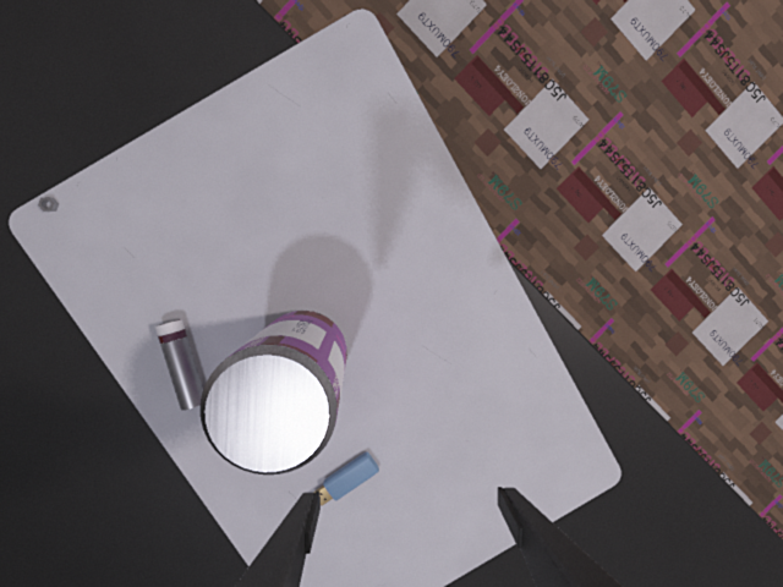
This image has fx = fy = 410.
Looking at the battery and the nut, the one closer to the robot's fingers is the battery.
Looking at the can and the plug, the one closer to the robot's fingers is the can.
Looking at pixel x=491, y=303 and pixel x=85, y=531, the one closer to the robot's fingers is pixel x=491, y=303.
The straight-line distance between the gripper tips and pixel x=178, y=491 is 26.3 cm.
